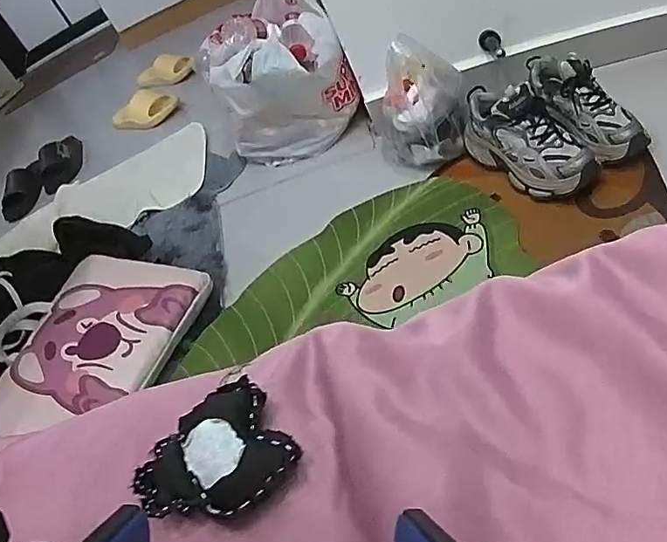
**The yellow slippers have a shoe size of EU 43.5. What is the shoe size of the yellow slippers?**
The yellow slippers are size EU 43.5.

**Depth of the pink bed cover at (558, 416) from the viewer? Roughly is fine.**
Its depth is about 214 millimetres.

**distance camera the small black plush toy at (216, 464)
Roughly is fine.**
The depth is 238 millimetres.

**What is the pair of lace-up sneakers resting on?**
A brown mat

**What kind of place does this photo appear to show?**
It looks like a lived-in room at home, with shoes, bags and a mat on a grey floor.

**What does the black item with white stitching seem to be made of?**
Fabric or felt

